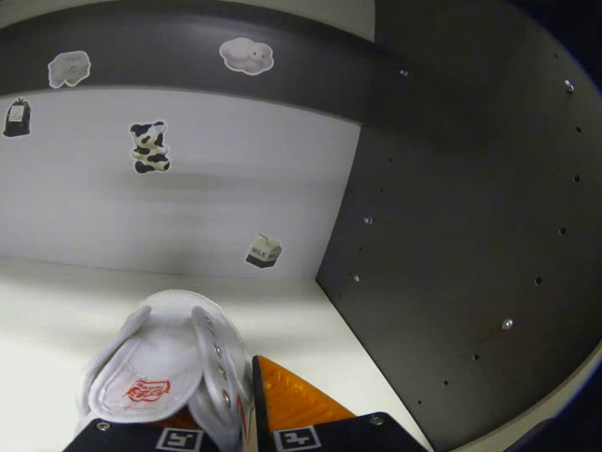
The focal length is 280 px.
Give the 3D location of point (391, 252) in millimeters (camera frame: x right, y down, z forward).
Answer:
(78, 24, 217)

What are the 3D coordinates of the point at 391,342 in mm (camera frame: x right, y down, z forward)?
(82, 107, 197)

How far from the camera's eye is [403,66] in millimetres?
192

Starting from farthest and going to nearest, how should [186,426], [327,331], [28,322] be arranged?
[327,331] > [28,322] > [186,426]

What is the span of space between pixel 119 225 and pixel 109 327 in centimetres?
11.3

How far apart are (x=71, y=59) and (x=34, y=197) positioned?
161mm

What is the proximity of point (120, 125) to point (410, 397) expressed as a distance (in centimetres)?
35.0

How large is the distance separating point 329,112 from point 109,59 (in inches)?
8.36

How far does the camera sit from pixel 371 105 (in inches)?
9.55

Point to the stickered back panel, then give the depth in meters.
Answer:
(144, 184), 0.208 meters

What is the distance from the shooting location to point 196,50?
0.562 feet

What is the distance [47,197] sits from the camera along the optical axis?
0.17m

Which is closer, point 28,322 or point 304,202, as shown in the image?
point 28,322

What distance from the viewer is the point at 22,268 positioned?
0.17m

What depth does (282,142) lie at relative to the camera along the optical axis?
0.24 meters

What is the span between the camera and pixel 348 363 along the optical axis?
0.21 metres

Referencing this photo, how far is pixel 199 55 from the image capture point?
175mm
